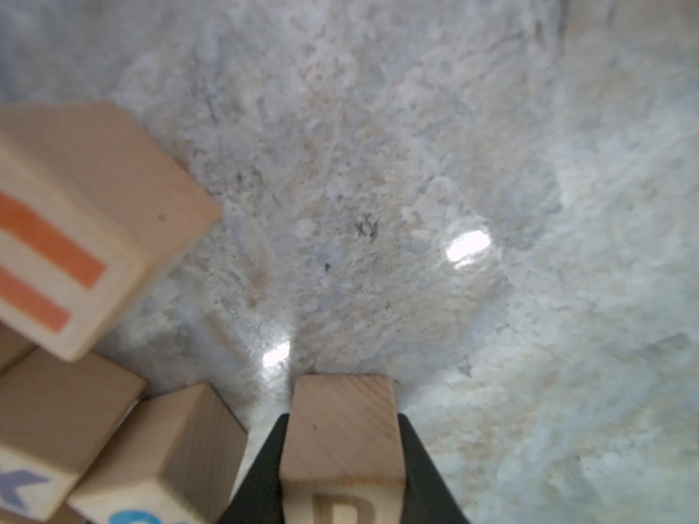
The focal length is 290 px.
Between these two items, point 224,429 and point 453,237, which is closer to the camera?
point 453,237

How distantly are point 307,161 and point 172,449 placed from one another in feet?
0.256

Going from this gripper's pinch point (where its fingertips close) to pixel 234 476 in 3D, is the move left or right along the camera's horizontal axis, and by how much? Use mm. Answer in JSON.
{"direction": "left", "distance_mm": 38}

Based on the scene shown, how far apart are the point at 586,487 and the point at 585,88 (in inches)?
5.55

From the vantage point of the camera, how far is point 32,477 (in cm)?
7.2

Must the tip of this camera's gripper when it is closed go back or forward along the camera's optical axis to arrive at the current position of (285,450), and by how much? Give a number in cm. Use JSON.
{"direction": "back", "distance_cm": 2.1}

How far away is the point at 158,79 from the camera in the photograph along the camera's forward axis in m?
0.061

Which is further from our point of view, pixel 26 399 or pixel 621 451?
pixel 621 451

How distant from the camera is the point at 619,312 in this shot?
0.273ft

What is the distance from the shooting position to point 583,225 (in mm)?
73

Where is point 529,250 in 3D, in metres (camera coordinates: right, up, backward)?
(0.047, 0.003, -0.076)

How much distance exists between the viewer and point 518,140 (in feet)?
0.212

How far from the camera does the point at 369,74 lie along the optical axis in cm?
6.0

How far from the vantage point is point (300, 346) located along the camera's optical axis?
9.1 centimetres

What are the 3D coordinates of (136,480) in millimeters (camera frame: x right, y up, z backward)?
(-53, -51, -73)

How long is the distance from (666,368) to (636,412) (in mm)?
19

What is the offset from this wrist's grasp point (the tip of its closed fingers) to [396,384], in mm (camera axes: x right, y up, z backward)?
(15, 13, -2)

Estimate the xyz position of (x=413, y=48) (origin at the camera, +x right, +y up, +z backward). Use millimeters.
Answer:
(13, 40, -58)

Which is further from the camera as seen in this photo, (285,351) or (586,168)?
(285,351)

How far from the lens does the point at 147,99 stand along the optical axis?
6.2 centimetres

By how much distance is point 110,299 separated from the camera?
49 mm

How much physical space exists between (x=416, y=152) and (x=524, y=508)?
0.489 feet

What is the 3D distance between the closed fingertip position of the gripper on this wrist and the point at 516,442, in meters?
0.063

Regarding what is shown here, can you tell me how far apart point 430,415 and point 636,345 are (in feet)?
0.216

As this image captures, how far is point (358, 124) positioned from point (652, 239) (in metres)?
0.078
